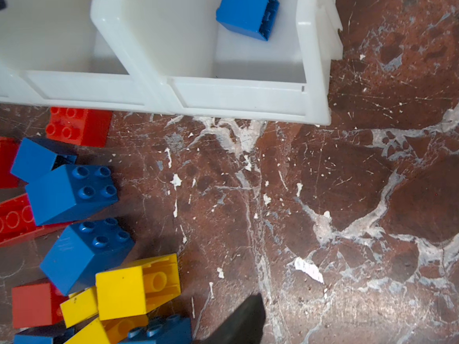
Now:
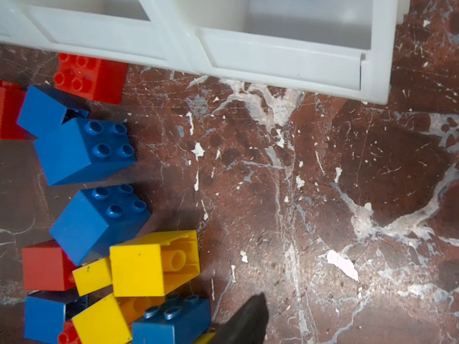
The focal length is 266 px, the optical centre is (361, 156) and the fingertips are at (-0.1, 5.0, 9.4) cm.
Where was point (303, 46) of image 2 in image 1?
[256, 84]
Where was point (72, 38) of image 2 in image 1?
[63, 93]
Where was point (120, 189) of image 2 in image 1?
[105, 222]
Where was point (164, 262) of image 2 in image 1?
[146, 283]
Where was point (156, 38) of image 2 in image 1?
[135, 88]
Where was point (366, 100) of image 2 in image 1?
[316, 123]
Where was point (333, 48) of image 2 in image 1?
[279, 84]
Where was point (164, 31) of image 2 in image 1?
[141, 82]
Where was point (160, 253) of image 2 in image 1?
[142, 274]
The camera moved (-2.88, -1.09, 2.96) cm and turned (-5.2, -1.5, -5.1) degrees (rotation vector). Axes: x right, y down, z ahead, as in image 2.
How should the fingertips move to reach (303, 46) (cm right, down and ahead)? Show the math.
In image 1: (256, 84)
Lens distortion: small
Without the rotation = (256, 84) rotated by (5.2, 1.5, 5.1) degrees = (269, 49)
Shift in x = 269 - 303 = -34 px
Pixels from centre = 269 - 361 = -92 px
Depth = (focal length × move right - pixels from centre × move ahead) / shift = (266 × (-2.88) - (-92) × 2.96) / (-34) = (-766.08 - (-272.32)) / (-34) = -493.76 / (-34) = 14.5 cm
Right of the camera ≈ -3.2 cm
Down from the camera ≈ -5.6 cm
From the fingertips = (right, down, depth) - fingertips = (-3.2, -5.6, 14.5) - (-0.1, 5.0, 9.4) = (-3.1, -10.6, 5.1) cm
Would the fingertips close on that exact spot? no
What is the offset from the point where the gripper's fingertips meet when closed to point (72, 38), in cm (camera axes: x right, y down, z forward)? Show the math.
In image 1: (63, 93)
Lens distortion: small
Without the rotation = (63, 93) rotated by (5.2, 1.5, 5.1) degrees = (77, 43)
Shift in x = 77 - 72 = 5 px, too small to triangulate
Estimated depth ≈ 16.9 cm
Right of the camera ≈ -18.5 cm
Down from the camera ≈ -7.1 cm
From the fingertips = (right, down, depth) - fingertips = (-18.5, -7.1, 16.9) - (-0.1, 5.0, 9.4) = (-18.4, -12.1, 7.5) cm
Would the fingertips close on that exact spot? no
